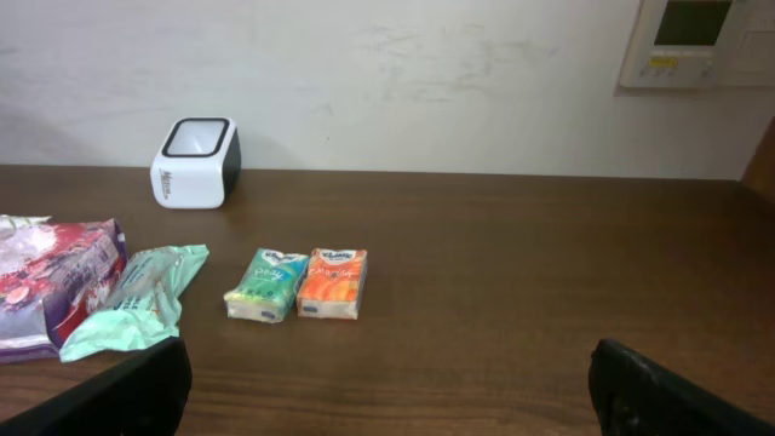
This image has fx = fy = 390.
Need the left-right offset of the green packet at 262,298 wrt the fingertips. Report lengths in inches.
left by 4.0 inches

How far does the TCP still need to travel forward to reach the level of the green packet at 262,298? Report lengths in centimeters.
19.3 centimeters

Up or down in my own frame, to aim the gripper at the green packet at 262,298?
down

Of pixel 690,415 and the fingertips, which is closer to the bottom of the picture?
pixel 690,415

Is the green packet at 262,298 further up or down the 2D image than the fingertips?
up

